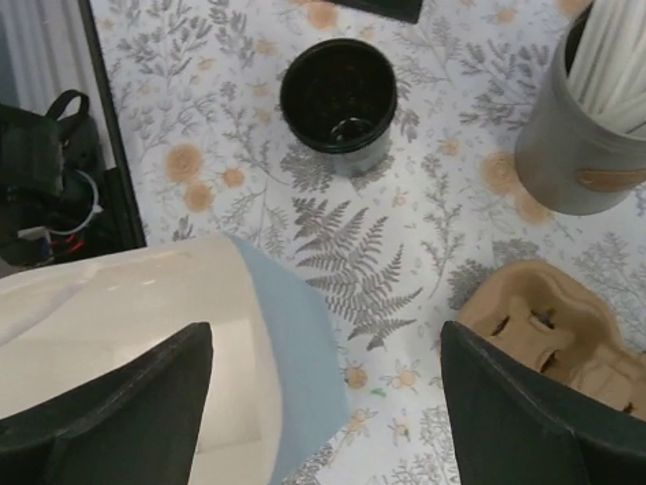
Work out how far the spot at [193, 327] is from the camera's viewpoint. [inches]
5.5 inches, roughly.
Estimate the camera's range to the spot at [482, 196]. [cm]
Around 47.6 centimetres.
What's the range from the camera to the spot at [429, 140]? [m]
The camera is 0.497 metres from the spot at [429, 140].
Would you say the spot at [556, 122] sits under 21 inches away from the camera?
yep
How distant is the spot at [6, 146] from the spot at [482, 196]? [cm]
About 39.0 centimetres, straight-line.
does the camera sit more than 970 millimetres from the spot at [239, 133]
nope
